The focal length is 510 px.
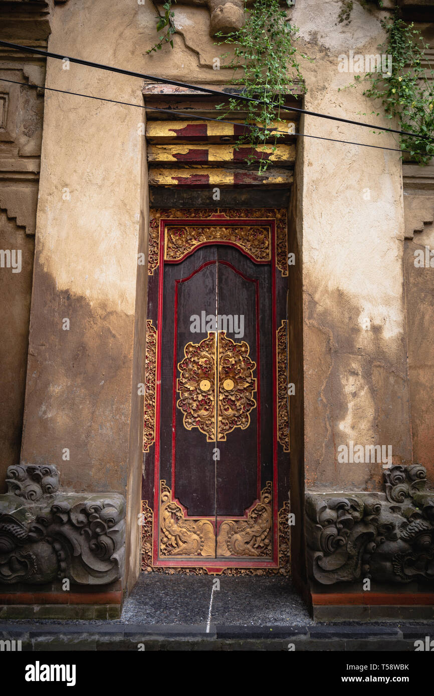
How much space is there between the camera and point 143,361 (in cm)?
475

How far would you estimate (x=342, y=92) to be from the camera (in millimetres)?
4398

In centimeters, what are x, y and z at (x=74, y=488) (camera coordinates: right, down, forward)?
(-112, 111, 398)

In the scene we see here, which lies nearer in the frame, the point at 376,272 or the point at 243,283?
the point at 376,272

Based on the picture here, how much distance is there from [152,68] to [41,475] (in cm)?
356

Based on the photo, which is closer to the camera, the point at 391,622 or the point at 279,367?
the point at 391,622

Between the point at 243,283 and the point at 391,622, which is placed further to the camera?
the point at 243,283

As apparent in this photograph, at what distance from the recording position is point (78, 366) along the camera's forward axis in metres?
4.12

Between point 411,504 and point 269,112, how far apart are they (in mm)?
3473

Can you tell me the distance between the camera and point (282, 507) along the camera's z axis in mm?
4676

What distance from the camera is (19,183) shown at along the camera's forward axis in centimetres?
447

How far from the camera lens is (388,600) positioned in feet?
12.4

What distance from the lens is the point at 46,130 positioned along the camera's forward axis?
14.2 ft

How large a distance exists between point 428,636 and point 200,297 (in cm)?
335

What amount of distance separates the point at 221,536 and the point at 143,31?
4.59 meters

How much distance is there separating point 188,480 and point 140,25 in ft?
13.5

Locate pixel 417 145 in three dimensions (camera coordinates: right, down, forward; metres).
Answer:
(1.72, -1.74, 4.35)

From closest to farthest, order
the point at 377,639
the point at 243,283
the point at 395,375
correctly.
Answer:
the point at 377,639, the point at 395,375, the point at 243,283

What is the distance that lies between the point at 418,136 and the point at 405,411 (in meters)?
2.25

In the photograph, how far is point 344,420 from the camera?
410cm

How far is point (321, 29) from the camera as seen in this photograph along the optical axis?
4.46 meters

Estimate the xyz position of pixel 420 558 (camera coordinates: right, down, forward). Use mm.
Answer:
(1500, 1552, 3732)

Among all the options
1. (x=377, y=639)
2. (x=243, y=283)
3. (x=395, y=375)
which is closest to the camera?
(x=377, y=639)
